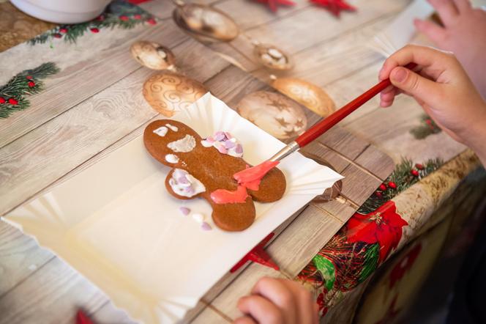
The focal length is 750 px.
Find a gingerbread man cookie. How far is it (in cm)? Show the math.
Pixel: (211, 172)
Opposite edges: (145, 128), (271, 201)
Apparent size = √((271 - 145)² + (201 - 128)²) = 146 px
Actual size ≈ 10.3 cm
Distance = focal length · actual size / apparent size = 750 · 10.3 / 146 = 52.9 cm
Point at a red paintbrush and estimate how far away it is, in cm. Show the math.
Pixel: (312, 133)
Opposite edges: (238, 182), (414, 63)
Apparent size = √((414 - 238)² + (182 - 63)²) = 212 px
Actual size ≈ 15.8 cm
Distance = focal length · actual size / apparent size = 750 · 15.8 / 212 = 55.9 cm
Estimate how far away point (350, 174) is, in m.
0.583
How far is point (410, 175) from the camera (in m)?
0.614
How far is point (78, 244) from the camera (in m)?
0.486
